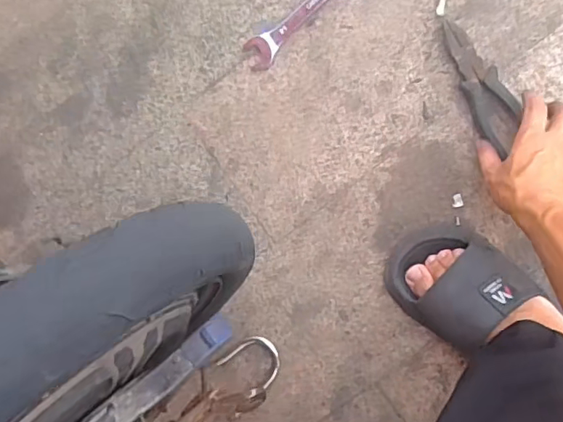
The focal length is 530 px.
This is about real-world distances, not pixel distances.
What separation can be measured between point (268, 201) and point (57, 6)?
14.79 inches

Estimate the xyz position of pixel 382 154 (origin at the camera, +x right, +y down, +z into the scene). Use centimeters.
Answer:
(11.8, -6.6, 60.6)

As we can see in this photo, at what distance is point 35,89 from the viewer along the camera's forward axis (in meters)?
0.725

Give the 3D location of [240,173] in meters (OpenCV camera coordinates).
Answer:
(-0.048, -0.046, 0.656)

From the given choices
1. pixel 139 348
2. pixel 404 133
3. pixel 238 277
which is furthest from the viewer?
pixel 404 133

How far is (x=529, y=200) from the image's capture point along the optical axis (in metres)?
0.455

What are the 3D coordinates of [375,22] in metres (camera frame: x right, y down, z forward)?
(0.110, -0.218, 0.597)

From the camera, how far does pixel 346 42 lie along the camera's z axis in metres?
0.609

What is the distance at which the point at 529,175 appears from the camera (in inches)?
18.62

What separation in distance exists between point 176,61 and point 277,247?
0.860 ft

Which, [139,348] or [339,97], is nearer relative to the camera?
[139,348]

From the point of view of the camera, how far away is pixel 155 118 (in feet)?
2.228

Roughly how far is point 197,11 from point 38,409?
46.9 cm

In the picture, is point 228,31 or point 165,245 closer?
point 165,245

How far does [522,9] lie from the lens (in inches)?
21.66

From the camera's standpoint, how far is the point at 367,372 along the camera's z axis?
2.077 feet

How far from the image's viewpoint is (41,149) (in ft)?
2.389

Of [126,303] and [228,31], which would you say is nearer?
[126,303]

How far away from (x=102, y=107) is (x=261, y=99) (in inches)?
8.21

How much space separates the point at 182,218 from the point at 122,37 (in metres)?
0.392

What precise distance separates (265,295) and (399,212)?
0.621 feet

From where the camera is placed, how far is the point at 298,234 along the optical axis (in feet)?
2.108

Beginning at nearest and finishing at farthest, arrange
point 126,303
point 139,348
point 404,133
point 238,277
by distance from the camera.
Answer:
point 126,303 < point 139,348 < point 238,277 < point 404,133
